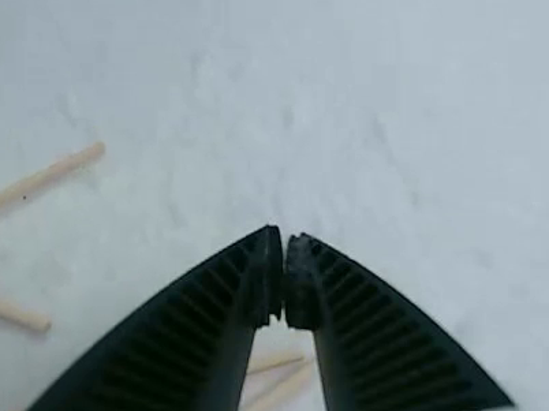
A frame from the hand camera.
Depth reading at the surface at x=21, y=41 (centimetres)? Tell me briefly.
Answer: Around 33.1 cm.
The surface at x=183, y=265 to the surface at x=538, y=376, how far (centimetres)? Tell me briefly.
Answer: About 14.2 cm apart.
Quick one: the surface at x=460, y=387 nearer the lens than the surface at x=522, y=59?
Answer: Yep.
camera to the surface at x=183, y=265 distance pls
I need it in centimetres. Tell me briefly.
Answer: Depth: 25.8 cm.
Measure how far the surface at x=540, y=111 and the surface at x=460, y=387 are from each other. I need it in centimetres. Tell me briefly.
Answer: Approximately 20.3 cm.
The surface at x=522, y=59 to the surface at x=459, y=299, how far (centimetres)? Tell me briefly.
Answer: Approximately 12.0 cm.
